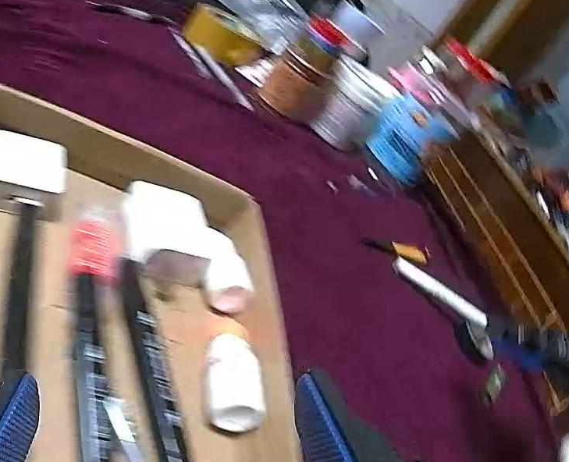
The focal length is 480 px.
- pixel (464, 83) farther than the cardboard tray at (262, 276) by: 315 mm.
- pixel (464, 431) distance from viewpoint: 392 mm.
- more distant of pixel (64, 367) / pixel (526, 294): Pixel (526, 294).
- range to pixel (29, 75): 341 mm.
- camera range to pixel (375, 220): 568 mm.
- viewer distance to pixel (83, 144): 285 mm.
